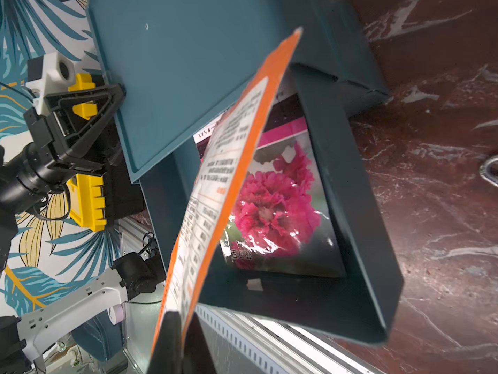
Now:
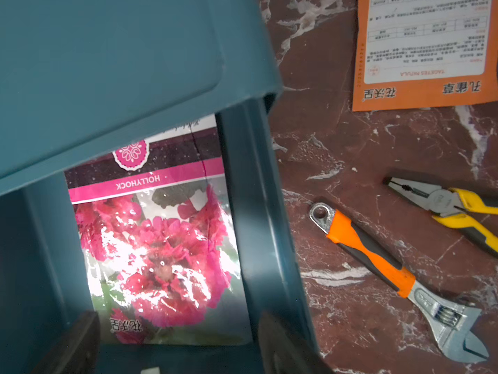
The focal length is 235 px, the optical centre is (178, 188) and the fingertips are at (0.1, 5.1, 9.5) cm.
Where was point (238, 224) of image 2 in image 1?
[323, 170]
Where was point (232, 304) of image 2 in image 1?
[324, 240]
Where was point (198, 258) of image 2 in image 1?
[291, 201]
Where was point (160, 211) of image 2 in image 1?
[260, 167]
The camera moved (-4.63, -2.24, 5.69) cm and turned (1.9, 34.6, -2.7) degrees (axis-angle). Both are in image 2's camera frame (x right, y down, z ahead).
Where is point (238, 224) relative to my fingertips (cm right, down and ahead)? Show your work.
Match in image 1: (323, 170)
Lens distortion: small
Corrected for the turn = (323, 170) rotated by (-1.9, -34.6, 2.7) degrees = (166, 183)
Shift in x = 166 - 238 = -72 px
Pixels from centre = 166 - 178 = -12 px
Depth = (focal length * move right - pixels from centre * move ahead) / shift = (235 * (-4.63) - (-12) * 5.69) / (-72) = (-1088.05 - (-68.28)) / (-72) = -1019.77 / (-72) = 14.2 cm
Right of the camera: about 3.6 cm
Down from the camera: about 2.0 cm
From the fingertips = (right, down, depth) - fingertips = (3.6, 2.0, 14.2) - (0.1, 5.1, 9.5) = (3.5, -3.1, 4.7) cm
Between the fingers? no
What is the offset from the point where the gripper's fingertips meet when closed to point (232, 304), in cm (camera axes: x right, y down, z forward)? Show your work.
Match in image 1: (324, 240)
Lens distortion: small
Corrected for the turn = (324, 240) rotated by (-1.9, -34.6, 2.7) degrees = (165, 243)
Shift in x = 165 - 232 = -67 px
Pixels from centre = 165 - 178 = -13 px
Depth = (focal length * move right - pixels from centre * move ahead) / shift = (235 * (-4.63) - (-13) * 5.69) / (-67) = (-1088.05 - (-73.97)) / (-67) = -1014.08 / (-67) = 15.1 cm
Right of the camera: about 3.5 cm
Down from the camera: about 7.0 cm
From the fingertips = (right, down, depth) - fingertips = (3.5, 7.0, 15.1) - (0.1, 5.1, 9.5) = (3.4, 1.9, 5.6) cm
Between the fingers? no
